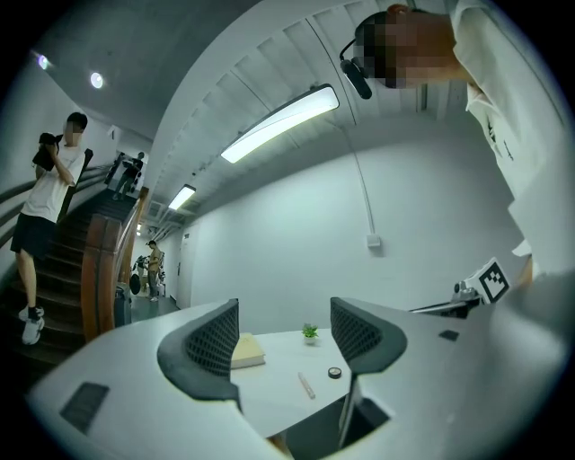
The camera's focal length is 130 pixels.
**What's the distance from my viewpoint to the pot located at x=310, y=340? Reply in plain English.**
Depth: 60 cm.

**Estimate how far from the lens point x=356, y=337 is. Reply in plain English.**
About 7 cm from the camera.

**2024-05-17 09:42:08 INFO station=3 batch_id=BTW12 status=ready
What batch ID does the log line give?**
BTW12

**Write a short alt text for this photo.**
A fisheye view from a gripper over a white table in a white-walled room, with people nearby and a staircase to the left.

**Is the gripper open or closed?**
The gripper is open, with a clear gap between its two jaws.

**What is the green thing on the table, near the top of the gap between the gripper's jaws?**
It is a small potted plant.

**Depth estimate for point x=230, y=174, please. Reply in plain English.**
The camera is 219 cm from point x=230, y=174.

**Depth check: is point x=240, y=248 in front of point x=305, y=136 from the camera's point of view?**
no

